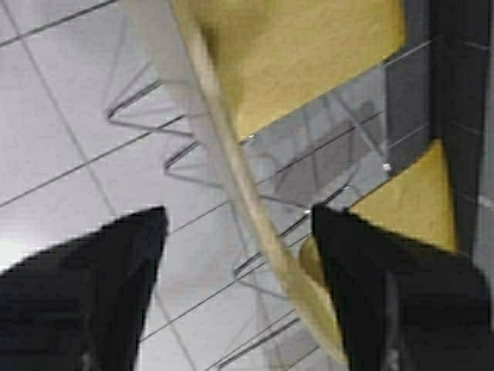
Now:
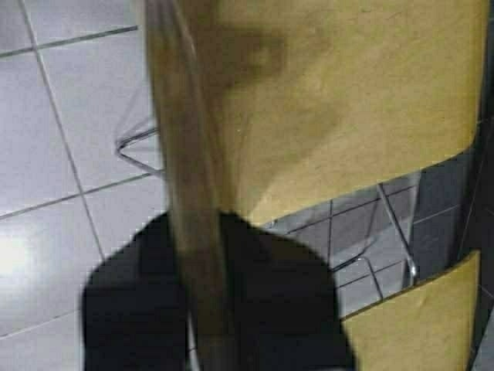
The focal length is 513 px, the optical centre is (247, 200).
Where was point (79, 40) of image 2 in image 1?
[55, 24]
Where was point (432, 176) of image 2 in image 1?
[397, 100]
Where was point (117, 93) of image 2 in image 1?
[99, 67]
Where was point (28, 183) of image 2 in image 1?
[38, 161]
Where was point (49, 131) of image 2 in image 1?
[46, 110]
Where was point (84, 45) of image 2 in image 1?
[61, 28]
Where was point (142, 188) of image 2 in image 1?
[137, 150]
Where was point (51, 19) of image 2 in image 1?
[29, 9]
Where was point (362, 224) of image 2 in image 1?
[342, 154]
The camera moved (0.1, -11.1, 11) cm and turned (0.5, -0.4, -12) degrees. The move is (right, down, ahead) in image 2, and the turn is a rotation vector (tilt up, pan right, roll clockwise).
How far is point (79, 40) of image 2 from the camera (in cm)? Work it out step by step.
In image 1: (55, 24)
Lens distortion: small
Without the rotation = (55, 24) rotated by (-0.5, 0.4, 12) degrees = (100, -6)
Disparity in y = -6 - 40 = -46 px
Pixels from centre = -6 - 200 = -206 px
Depth = (focal length * move down - pixels from centre * move ahead) / disparity = (513 * (-11.1) - (-206) * 11) / (-46) = (-5694.3 - (-2266)) / (-46) = -3428.3 / (-46) = 74.5 cm
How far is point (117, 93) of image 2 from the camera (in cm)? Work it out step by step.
In image 1: (99, 67)
Lens distortion: small
Without the rotation = (99, 67) rotated by (-0.5, 0.4, 12) degrees = (133, 45)
Disparity in y = 45 - 93 = -48 px
Pixels from centre = 45 - 200 = -155 px
Depth = (focal length * move down - pixels from centre * move ahead) / disparity = (513 * (-11.1) - (-155) * 11) / (-48) = (-5694.3 - (-1705)) / (-48) = -3989.3 / (-48) = 83.1 cm
